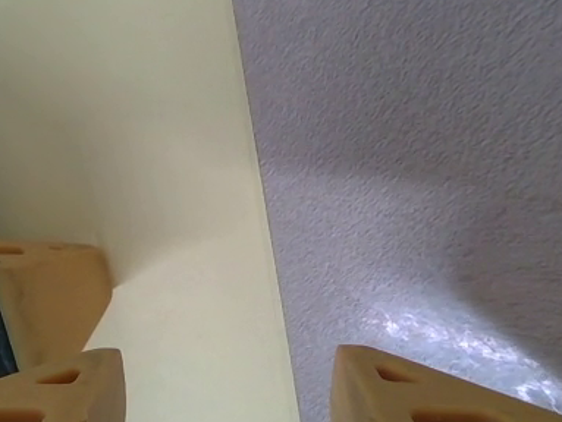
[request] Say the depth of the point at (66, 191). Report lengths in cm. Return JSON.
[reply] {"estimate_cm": 16.4}
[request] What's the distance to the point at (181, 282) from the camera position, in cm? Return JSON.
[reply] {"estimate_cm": 15.0}
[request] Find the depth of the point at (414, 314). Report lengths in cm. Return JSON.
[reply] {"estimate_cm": 11.0}
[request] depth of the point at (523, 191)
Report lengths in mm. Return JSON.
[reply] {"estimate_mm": 90}
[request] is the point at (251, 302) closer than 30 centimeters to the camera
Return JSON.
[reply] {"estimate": true}
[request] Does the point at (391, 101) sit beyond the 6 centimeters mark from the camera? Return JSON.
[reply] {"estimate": true}
